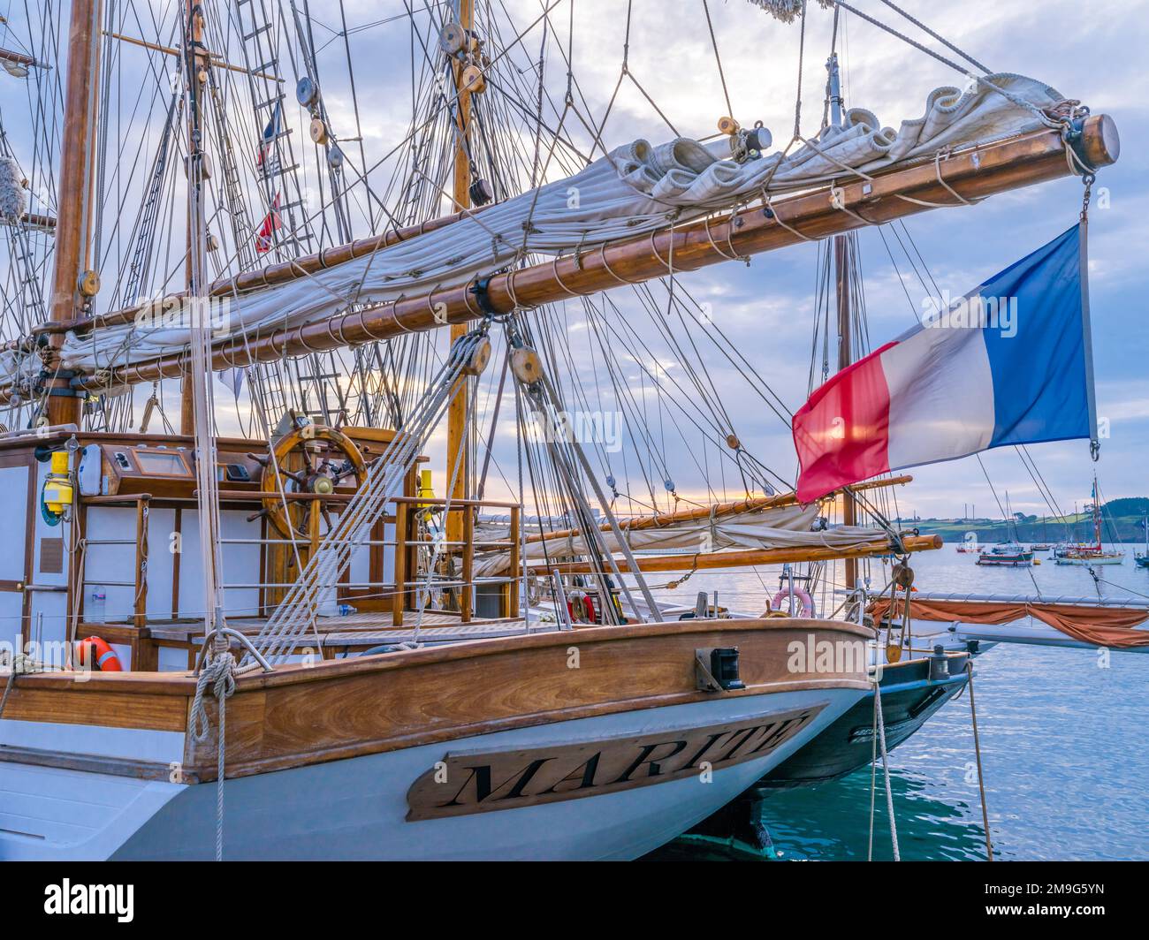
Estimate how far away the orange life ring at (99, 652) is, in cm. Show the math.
Opposite edges: (75, 659), (120, 659)
Physical size ≈ 27.1 cm
Apparent size = 120 - 75 = 45 px
Focal length ≈ 950 px
Distance = focal length · physical size / apparent size = 950 · 27.1 / 45 = 572.1 cm
